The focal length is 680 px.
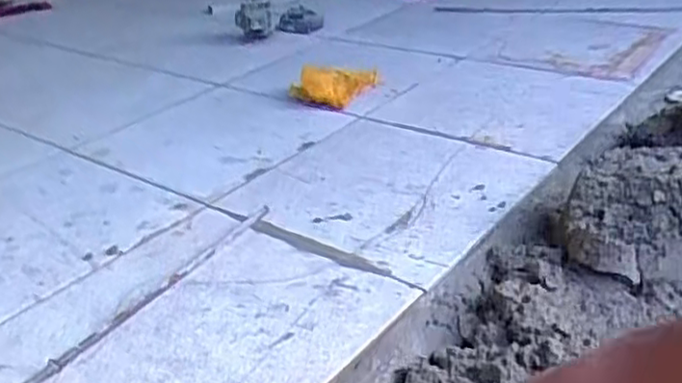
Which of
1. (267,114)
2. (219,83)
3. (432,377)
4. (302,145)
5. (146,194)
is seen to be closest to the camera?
(432,377)

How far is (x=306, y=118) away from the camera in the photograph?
131.4 centimetres

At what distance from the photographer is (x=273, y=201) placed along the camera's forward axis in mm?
1048

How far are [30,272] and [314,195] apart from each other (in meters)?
0.42

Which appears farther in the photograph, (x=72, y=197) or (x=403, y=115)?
(x=403, y=115)

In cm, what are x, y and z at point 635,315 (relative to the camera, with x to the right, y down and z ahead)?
(34.2, 14.4, 79.1)

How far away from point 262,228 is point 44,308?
30.7 cm

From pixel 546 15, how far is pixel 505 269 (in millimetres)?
1157

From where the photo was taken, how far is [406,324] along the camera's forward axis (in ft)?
2.61

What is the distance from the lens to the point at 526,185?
105.1 cm

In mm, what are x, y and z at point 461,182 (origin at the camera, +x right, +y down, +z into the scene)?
(190, -14, 1067)

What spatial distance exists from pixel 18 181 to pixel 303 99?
0.56m

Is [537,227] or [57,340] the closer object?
[57,340]

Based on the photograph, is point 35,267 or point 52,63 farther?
point 52,63

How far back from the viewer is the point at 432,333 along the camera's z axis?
0.81 meters

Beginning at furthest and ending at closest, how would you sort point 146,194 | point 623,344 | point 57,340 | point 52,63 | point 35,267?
1. point 52,63
2. point 146,194
3. point 35,267
4. point 57,340
5. point 623,344

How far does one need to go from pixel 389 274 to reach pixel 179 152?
56.8 centimetres

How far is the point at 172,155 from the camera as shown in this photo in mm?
1267

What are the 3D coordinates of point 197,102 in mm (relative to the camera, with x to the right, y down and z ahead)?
(-300, -187, 1426)

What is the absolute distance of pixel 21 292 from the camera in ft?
2.95

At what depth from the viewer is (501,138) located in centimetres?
120.8

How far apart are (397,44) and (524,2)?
1.904 ft

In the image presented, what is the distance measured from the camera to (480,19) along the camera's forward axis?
196.9 centimetres
